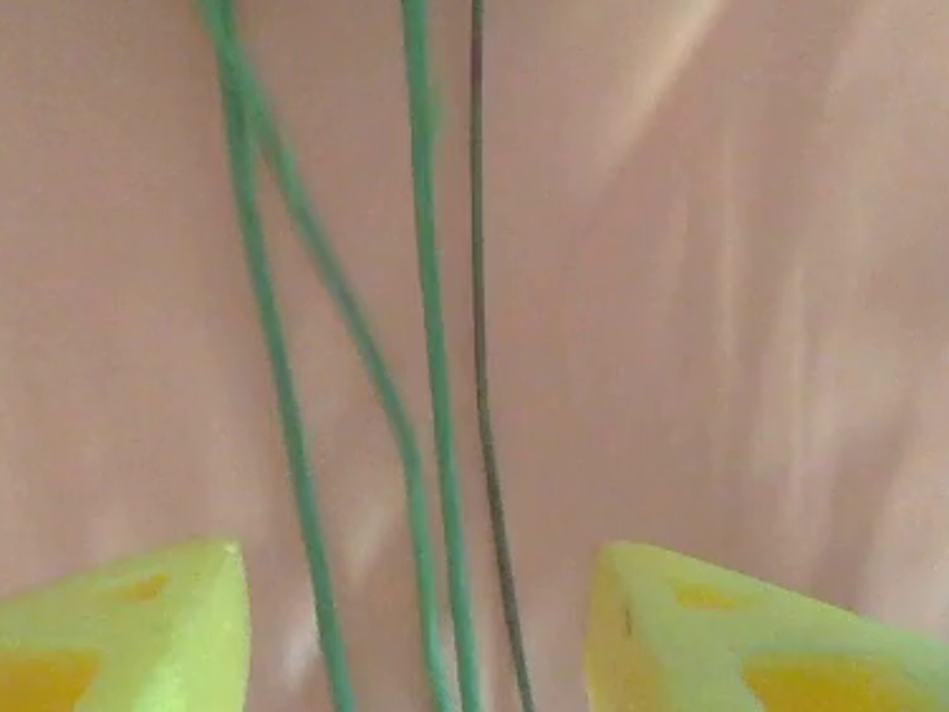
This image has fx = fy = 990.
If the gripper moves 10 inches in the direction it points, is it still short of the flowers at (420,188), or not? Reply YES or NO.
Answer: NO
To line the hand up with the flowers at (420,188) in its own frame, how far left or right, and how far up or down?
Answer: left 0.1 inches and down 1.7 inches
